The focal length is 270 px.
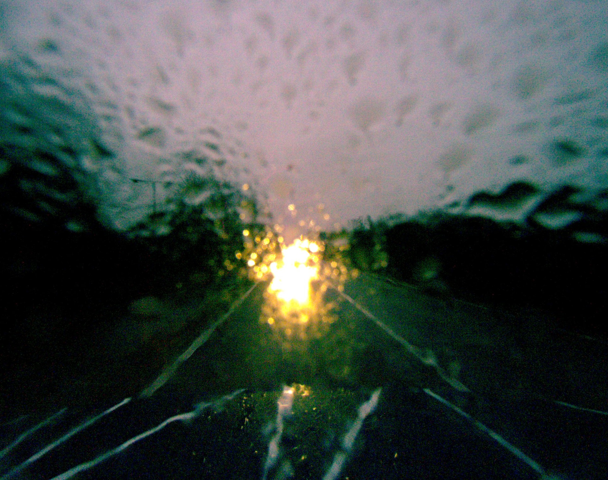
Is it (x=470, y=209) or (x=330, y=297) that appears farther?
(x=470, y=209)

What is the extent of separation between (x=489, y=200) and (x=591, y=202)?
13.9 metres

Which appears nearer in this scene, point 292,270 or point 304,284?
point 304,284

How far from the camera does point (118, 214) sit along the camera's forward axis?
1555 centimetres

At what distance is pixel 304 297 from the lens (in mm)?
9310

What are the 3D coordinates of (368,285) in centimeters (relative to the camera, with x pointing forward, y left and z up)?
(1285, -301, -215)

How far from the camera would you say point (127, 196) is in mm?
15573

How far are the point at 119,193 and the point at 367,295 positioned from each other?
14592mm

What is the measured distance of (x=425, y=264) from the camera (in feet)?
63.7

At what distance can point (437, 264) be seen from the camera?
60.5 ft

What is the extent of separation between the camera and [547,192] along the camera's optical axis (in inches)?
871

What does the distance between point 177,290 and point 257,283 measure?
4.04m

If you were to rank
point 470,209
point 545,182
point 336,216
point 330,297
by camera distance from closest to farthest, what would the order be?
point 336,216 < point 330,297 < point 545,182 < point 470,209

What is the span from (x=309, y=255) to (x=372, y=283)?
113 ft

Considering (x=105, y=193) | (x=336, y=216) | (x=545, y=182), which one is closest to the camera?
(x=336, y=216)

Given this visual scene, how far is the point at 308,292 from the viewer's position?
34.5 feet

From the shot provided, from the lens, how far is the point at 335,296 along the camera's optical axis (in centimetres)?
938

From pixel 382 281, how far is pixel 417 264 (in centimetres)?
579

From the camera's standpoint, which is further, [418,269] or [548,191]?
[548,191]

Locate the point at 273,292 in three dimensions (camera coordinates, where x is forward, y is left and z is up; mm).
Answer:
(10648, 1229, -2115)

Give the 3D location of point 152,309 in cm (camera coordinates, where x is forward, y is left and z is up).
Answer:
(869, 512, -236)

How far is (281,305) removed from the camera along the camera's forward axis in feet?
26.5

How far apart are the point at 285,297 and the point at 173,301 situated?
4.44m
